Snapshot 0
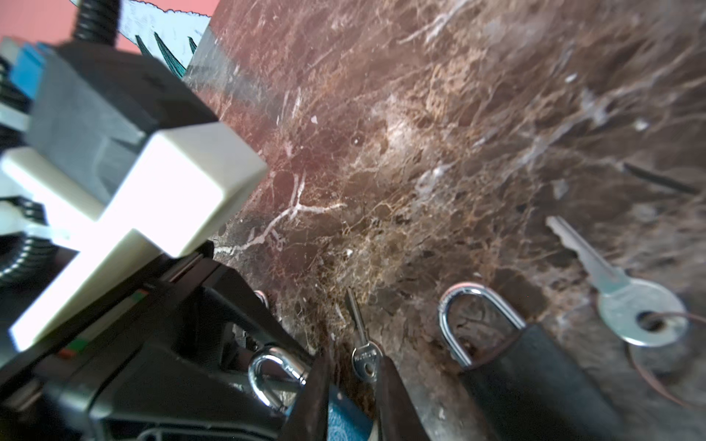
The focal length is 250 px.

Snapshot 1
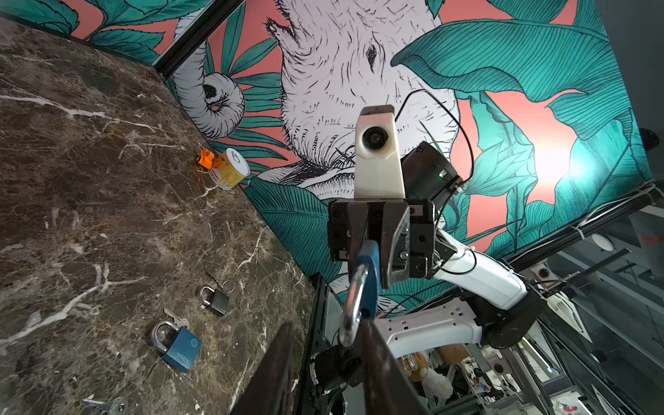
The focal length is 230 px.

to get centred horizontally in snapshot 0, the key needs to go left.
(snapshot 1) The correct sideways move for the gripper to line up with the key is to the left.
